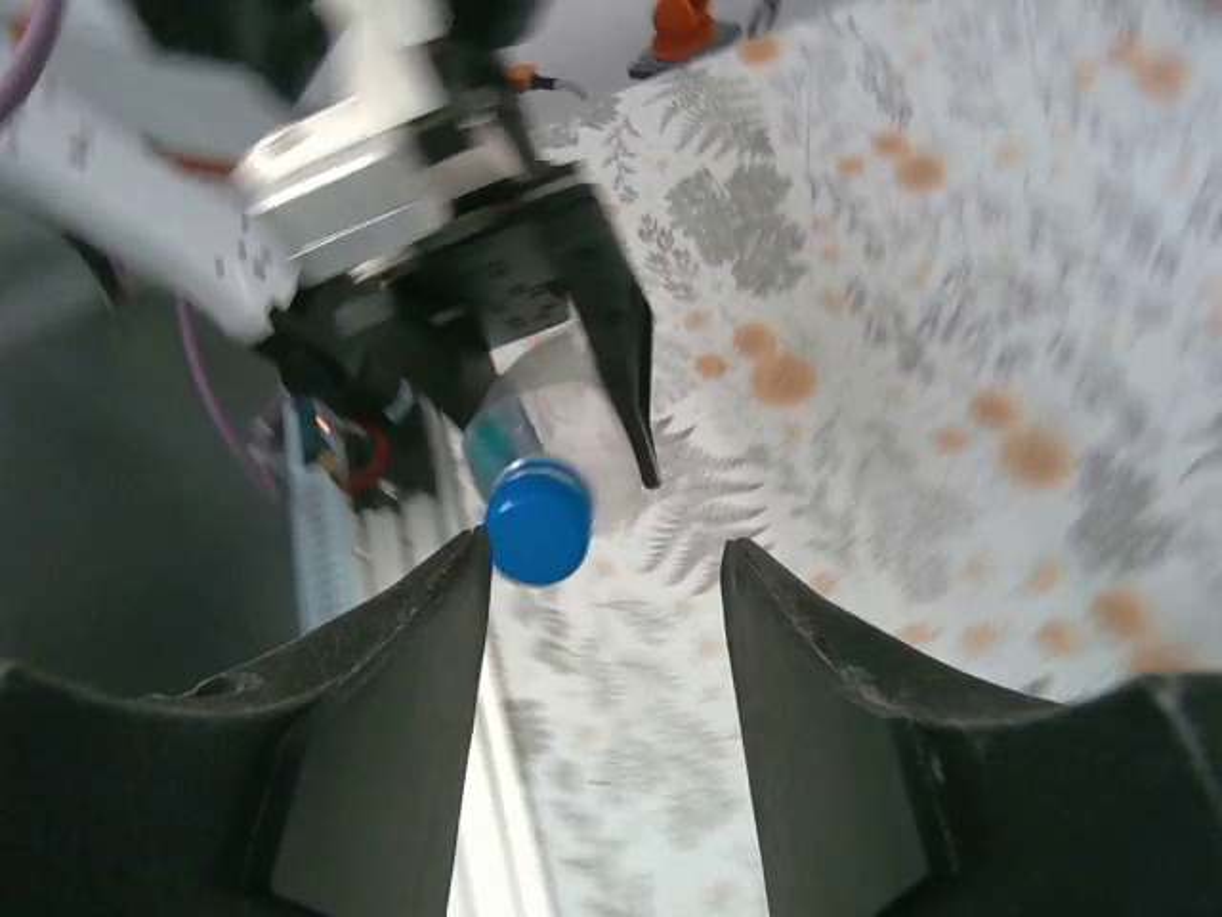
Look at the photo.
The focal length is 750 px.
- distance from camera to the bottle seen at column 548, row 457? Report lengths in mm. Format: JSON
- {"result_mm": 229}
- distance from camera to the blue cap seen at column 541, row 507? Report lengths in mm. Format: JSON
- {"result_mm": 202}
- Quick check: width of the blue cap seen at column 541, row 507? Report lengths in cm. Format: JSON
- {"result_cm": 2.9}
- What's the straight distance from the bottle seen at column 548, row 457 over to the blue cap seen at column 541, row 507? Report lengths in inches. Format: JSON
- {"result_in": 1.2}
